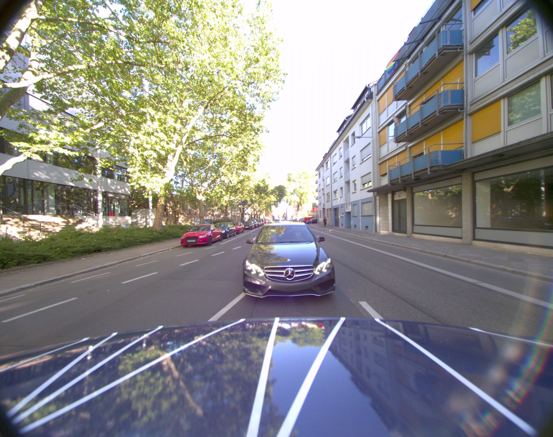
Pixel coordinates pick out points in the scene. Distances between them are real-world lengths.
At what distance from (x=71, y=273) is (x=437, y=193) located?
18.2 meters

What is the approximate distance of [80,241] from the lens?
9196 millimetres

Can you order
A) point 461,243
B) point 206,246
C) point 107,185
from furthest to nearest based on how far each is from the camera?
point 107,185 → point 206,246 → point 461,243

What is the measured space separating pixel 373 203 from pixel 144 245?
60.8 ft

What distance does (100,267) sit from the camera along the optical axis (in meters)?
7.56

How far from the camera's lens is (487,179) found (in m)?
8.18

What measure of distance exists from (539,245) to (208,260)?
477 inches

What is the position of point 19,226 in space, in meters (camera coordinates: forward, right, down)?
(12.00, -15.97, 0.39)

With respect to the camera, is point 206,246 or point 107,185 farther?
point 107,185

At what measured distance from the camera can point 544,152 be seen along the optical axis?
6354mm

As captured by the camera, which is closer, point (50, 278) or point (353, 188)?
point (50, 278)

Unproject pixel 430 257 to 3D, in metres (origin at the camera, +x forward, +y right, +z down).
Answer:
(8.16, 6.41, 1.55)

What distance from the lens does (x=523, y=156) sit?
6741mm

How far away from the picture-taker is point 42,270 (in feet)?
23.0

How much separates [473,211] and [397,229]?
227 inches

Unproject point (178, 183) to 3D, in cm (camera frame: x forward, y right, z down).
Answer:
(3889, -1975, -739)

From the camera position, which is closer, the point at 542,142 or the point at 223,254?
the point at 542,142

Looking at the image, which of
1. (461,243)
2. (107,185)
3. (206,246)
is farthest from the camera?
(107,185)

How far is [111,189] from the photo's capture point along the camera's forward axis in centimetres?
2487

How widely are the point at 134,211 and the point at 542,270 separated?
45031mm

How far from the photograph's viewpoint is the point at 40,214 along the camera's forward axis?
16.3 m

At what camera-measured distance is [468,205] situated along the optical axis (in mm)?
8912

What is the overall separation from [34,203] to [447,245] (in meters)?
31.2
